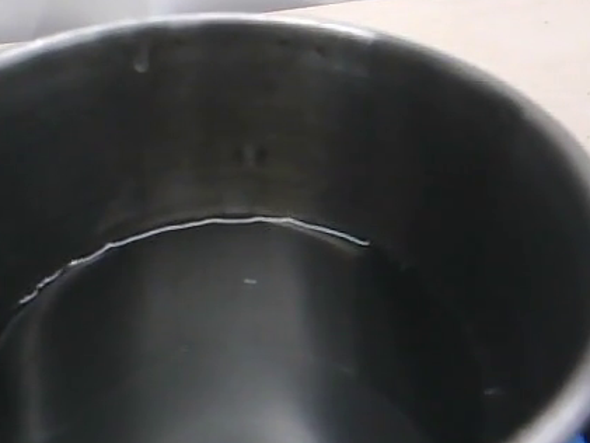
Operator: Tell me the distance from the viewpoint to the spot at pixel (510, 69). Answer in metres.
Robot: Its depth is about 0.41 m.
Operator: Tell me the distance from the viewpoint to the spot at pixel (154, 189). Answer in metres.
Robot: Its depth is about 0.13 m.
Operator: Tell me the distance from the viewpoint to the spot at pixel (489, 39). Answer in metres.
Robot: Its depth is about 0.44 m.
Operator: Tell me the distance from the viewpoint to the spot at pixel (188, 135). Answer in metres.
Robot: Its depth is about 0.12 m.
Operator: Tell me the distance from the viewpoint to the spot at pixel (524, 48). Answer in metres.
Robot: Its depth is about 0.43 m.
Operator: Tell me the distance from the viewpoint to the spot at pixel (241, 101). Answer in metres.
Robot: Its depth is about 0.12 m.
